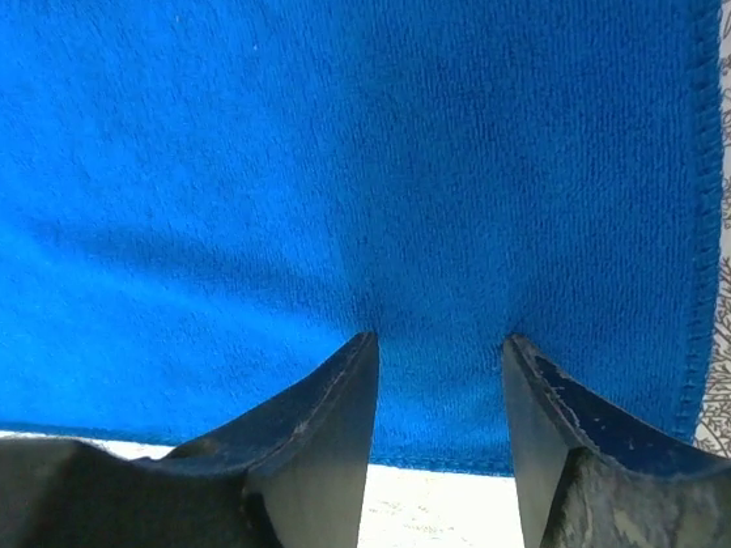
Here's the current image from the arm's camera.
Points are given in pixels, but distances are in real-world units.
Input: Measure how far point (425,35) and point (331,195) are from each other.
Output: 1.8 in.
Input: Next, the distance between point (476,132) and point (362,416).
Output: 2.7 in.
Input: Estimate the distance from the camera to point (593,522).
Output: 2.3 in.
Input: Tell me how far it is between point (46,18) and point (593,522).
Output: 6.8 in.
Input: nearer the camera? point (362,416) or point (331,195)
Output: Point (362,416).
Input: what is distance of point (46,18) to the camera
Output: 6.2 in.
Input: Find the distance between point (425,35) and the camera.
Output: 4.8 in.
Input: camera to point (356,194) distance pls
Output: 5.7 in.
